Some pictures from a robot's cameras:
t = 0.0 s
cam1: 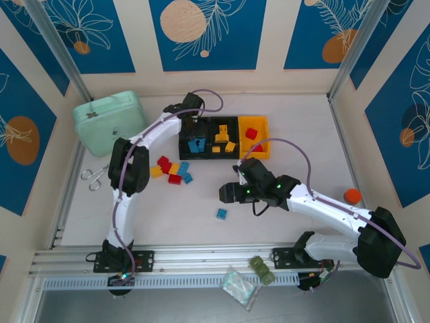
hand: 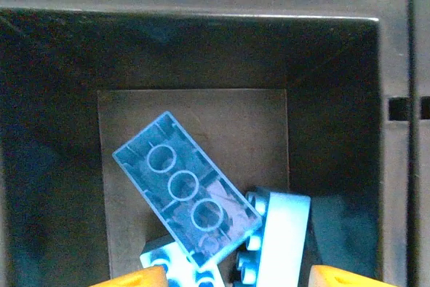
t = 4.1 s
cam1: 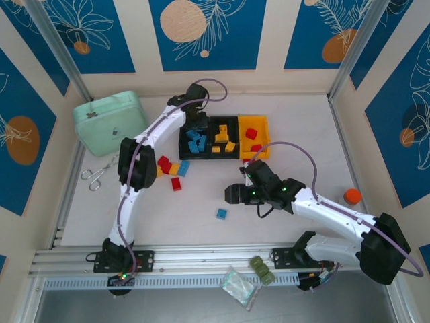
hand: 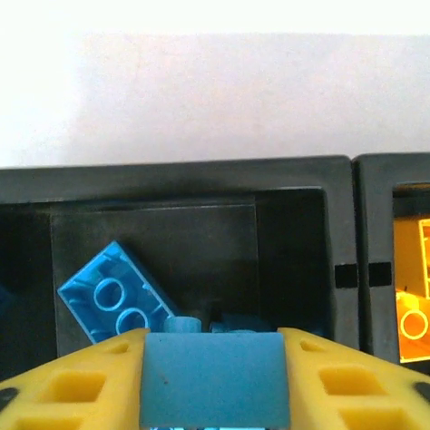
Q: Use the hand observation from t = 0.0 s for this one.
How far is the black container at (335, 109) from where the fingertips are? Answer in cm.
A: 7.3 cm
